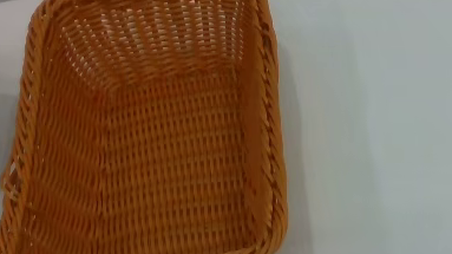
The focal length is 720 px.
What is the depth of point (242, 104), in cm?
61.8
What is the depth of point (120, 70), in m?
0.647
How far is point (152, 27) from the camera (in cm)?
62.7
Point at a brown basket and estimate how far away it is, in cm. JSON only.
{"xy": [141, 142], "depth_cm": 61.1}
